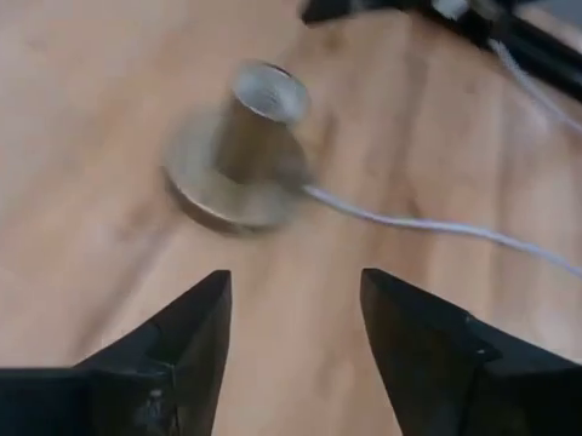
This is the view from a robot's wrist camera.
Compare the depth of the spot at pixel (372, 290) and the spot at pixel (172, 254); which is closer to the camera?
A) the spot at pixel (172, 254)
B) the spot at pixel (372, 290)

B

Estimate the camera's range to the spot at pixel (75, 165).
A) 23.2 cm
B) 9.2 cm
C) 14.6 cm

A

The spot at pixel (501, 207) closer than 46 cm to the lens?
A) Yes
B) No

A

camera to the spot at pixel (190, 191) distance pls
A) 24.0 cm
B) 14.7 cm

A

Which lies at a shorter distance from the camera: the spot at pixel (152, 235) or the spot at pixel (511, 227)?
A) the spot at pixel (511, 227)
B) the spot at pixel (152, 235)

B

